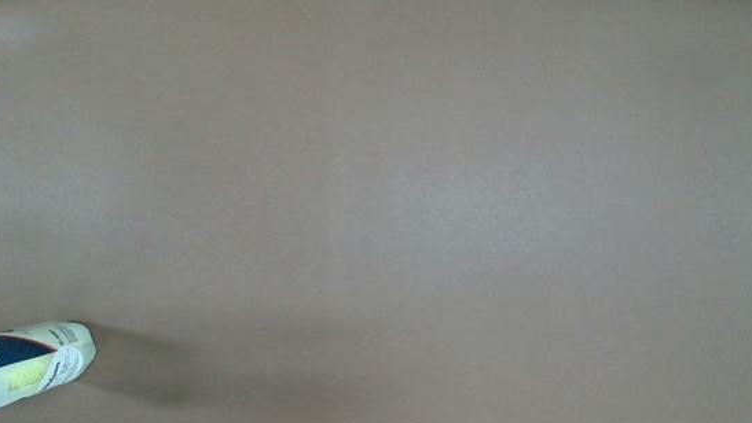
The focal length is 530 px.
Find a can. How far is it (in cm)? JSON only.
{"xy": [10, 366], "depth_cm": 50.7}
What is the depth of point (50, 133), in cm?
64.7
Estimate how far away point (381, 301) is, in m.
0.65
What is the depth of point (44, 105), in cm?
64.8
